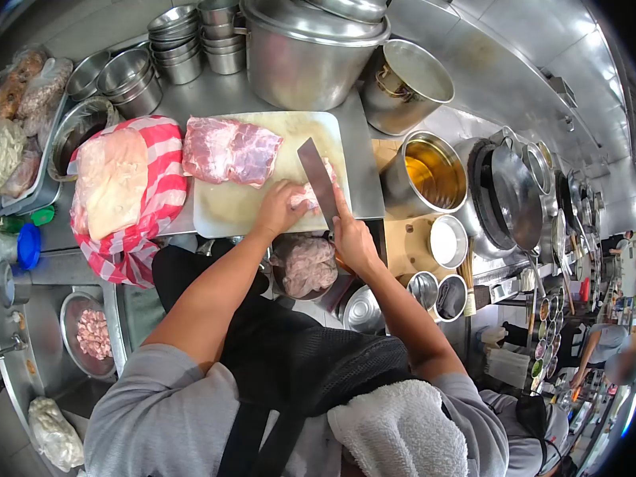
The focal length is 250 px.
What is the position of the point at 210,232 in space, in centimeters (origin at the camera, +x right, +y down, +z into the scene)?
(-25.3, -1.5, 53.9)

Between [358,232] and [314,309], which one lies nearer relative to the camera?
[358,232]

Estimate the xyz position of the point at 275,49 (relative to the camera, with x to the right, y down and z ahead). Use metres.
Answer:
(-0.090, -0.453, 0.449)

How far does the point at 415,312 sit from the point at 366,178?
43.0 cm

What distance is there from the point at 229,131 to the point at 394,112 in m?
0.507

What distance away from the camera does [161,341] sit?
0.234 meters

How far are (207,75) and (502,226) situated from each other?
1.259 m

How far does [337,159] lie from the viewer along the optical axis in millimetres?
636

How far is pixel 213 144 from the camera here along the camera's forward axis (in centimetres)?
52.9

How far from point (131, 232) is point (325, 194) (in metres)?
0.474

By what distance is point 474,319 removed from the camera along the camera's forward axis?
57.63 inches

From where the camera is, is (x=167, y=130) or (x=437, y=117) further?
(x=437, y=117)

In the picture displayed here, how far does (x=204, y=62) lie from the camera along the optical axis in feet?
1.960

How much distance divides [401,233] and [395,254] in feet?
0.244

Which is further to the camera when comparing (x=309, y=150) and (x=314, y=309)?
(x=314, y=309)

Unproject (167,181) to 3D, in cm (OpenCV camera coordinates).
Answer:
(-35.7, -14.0, 49.5)

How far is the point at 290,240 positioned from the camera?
97.6 cm

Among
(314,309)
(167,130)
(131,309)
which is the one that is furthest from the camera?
(314,309)

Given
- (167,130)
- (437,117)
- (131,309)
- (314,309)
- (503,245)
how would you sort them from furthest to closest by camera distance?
(314,309), (437,117), (503,245), (131,309), (167,130)

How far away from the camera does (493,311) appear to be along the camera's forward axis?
60.47 inches

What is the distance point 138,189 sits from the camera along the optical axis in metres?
0.449

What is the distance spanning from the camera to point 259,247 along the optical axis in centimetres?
47.8

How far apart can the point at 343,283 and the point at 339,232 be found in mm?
760
